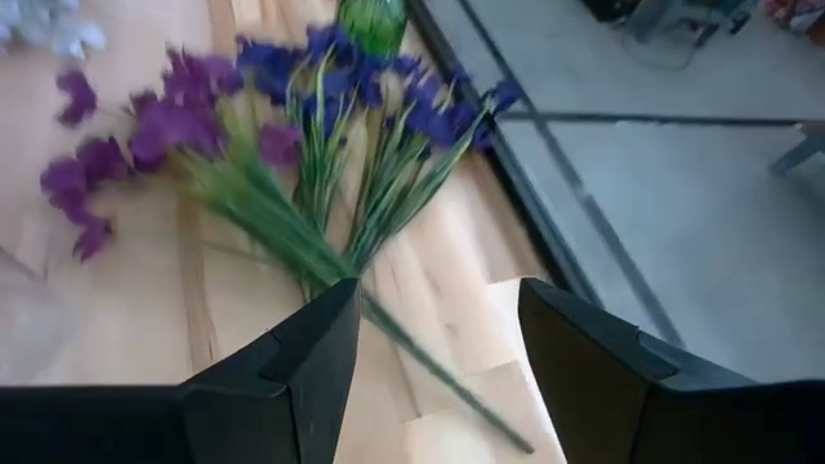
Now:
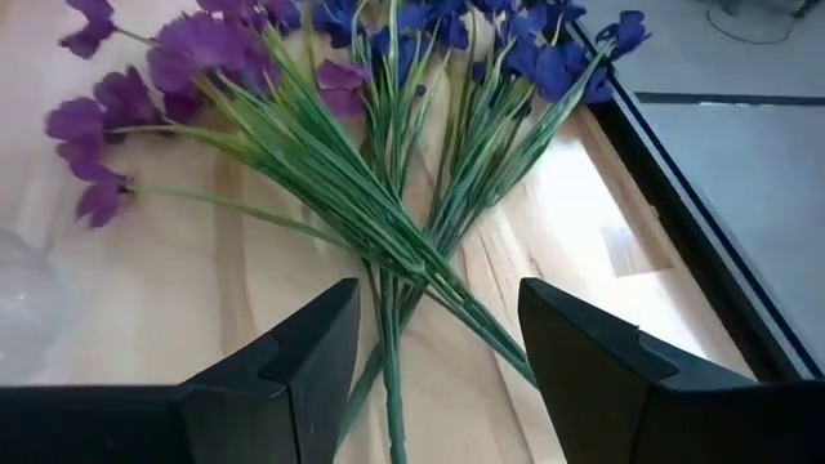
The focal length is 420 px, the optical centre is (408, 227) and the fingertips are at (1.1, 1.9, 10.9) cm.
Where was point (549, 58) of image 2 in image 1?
[441, 117]
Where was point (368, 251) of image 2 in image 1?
[300, 273]
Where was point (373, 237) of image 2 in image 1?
[302, 262]
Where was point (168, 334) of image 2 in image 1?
[146, 346]
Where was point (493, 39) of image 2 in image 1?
[401, 97]
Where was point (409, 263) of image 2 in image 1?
[329, 280]
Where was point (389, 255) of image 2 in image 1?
[315, 275]
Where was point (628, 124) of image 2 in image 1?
[503, 166]
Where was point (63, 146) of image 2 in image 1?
[55, 198]
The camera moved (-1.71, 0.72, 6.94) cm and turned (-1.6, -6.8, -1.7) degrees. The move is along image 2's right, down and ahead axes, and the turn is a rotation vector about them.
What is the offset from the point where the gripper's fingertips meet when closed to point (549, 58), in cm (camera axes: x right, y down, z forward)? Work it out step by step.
Match in image 1: (441, 117)
Lens distortion: small
With the camera's turn undone = (441, 117) rotated by (1.6, 6.8, 1.7) degrees = (496, 104)
Parallax in x = 496 − 549 = -53 px
Pixels from centre = 496 − 408 = 88 px
Depth = (focal length × move right − pixels from centre × move ahead) / parallax = (420 × (-1.71) − 88 × 6.94) / (-53) = (-718.2 − 610.72) / (-53) = -1328.92 / (-53) = 25.1 cm
Right of the camera = (x − centre x) × depth / focal length = (549 − 408) × 25.1 / 420 = 8.4 cm
Down from the camera = (y − centre y) × depth / focal length = (58 − 227) × 25.1 / 420 = -10.1 cm
From the fingertips = (right, down, depth) − fingertips = (8.4, -10.1, 25.1) − (1.1, 1.9, 10.9) = (7.3, -12.0, 14.2) cm
Would closing now pinch that exact spot? no
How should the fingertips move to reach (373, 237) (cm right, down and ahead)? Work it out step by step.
Match in image 1: (302, 262)
Lens distortion: small
With the camera's turn undone = (302, 262) rotated by (1.6, 6.8, 1.7) degrees = (353, 247)
Parallax in x = 353 − 373 = -20 px
Pixels from centre = 353 − 408 = -55 px
Depth = (focal length × move right − pixels from centre × move ahead) / parallax = (420 × (-1.71) − (-55) × 6.94) / (-20) = (-718.2 − (-381.7)) / (-20) = -336.5 / (-20) = 16.8 cm
Right of the camera = (x − centre x) × depth / focal length = (373 − 408) × 16.8 / 420 = -1.4 cm
Down from the camera = (y − centre y) × depth / focal length = (237 − 227) × 16.8 / 420 = 0.4 cm
From the fingertips = (right, down, depth) − fingertips = (-1.4, 0.4, 16.8) − (1.1, 1.9, 10.9) = (-2.5, -1.5, 5.9) cm
Would closing now pinch that exact spot? no
